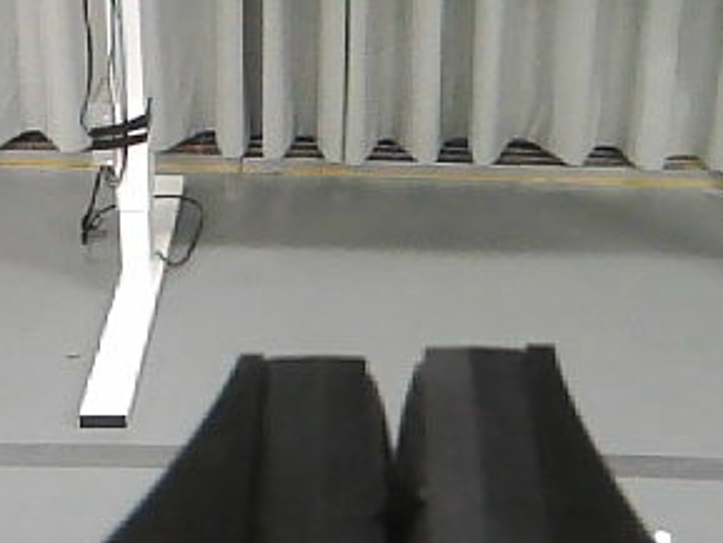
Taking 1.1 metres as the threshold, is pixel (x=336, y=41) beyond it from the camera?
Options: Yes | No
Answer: Yes
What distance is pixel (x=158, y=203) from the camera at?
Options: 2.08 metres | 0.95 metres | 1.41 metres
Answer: 2.08 metres
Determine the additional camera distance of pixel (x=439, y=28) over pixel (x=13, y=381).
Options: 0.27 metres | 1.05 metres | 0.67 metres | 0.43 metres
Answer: 0.43 metres
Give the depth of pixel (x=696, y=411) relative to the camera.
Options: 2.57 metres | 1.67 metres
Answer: 1.67 metres
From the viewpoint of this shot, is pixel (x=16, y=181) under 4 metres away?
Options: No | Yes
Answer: Yes
